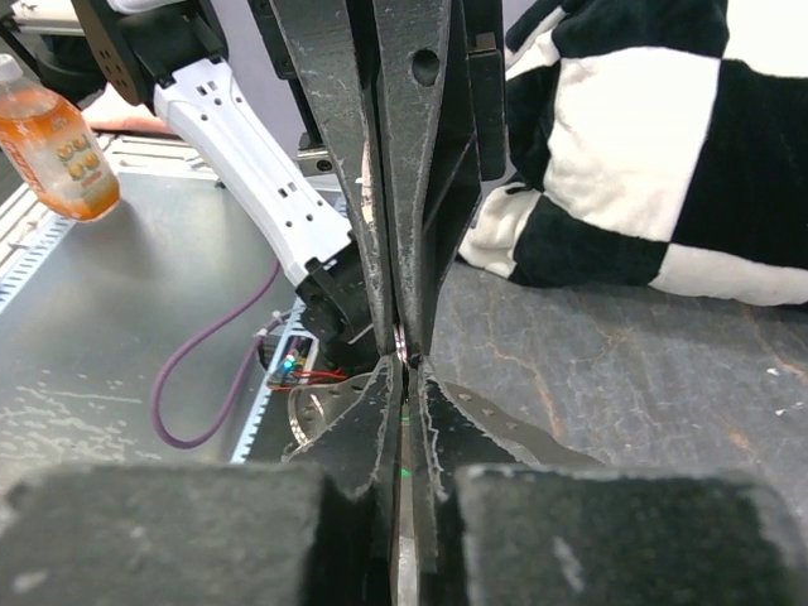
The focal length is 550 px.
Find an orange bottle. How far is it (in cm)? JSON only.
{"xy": [42, 133], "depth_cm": 61.7}
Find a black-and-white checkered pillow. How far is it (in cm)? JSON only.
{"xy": [729, 125], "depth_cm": 44.8}
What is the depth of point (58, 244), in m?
0.696
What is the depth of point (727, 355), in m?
0.564
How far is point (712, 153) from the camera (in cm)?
45.9
